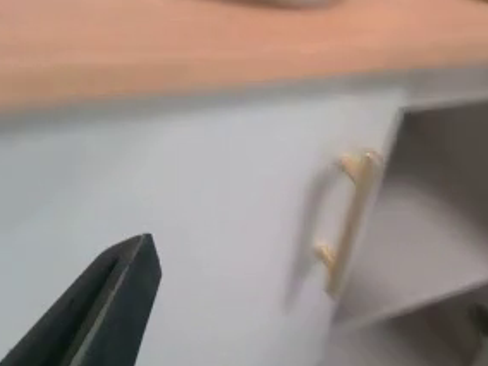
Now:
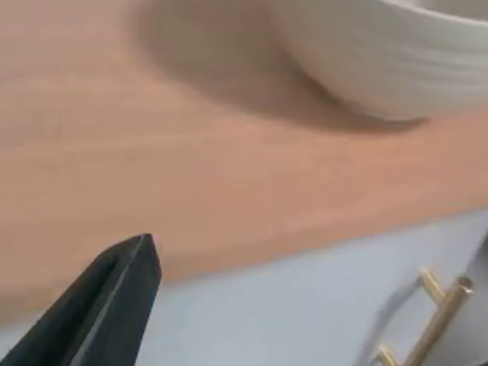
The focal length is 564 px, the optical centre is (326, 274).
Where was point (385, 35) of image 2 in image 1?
out of view
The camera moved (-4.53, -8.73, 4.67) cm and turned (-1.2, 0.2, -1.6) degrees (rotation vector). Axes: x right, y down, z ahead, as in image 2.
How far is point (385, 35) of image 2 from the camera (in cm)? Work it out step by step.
Same point in image 1: out of view, so can't triangulate
Depth ≈ 21.4 cm
